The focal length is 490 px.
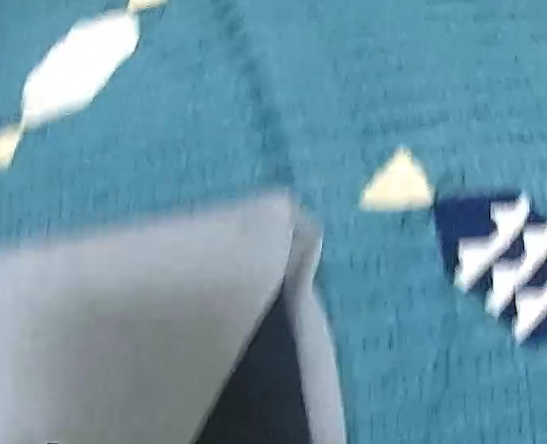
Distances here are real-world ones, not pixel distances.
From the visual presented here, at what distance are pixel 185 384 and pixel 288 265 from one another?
7.2cm

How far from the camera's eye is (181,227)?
236mm

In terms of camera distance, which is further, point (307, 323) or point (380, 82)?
point (380, 82)

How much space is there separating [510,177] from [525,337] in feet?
0.265

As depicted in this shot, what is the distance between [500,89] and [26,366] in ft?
0.995

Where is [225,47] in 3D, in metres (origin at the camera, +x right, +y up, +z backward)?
(-0.024, 0.107, -0.282)

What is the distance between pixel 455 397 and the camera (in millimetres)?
199

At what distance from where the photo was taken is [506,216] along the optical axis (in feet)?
0.747

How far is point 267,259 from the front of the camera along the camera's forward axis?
224 millimetres

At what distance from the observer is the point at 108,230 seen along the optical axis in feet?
0.798

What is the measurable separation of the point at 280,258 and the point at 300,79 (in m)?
0.107

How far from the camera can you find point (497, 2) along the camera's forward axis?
0.276m

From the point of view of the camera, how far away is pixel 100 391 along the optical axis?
0.691ft

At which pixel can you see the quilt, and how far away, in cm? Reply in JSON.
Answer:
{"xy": [488, 55], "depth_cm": 26.2}

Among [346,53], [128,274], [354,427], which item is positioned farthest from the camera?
[346,53]

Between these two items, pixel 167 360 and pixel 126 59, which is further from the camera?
pixel 126 59

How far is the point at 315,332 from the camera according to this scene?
0.210m

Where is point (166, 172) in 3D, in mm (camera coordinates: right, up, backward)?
(-56, 27, -254)
